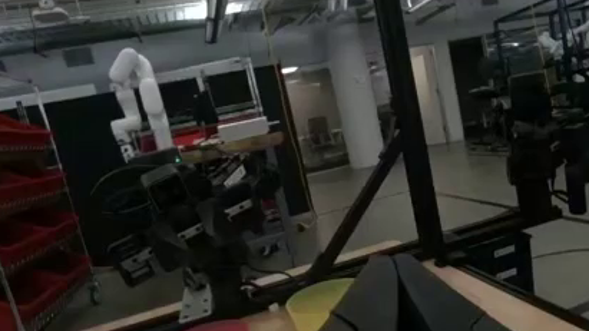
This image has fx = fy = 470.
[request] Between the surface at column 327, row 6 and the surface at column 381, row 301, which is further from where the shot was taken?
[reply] the surface at column 327, row 6
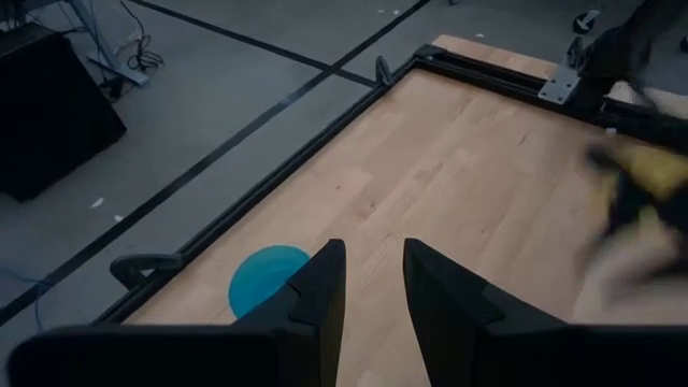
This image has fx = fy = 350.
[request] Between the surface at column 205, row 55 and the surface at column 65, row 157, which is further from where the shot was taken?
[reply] the surface at column 205, row 55
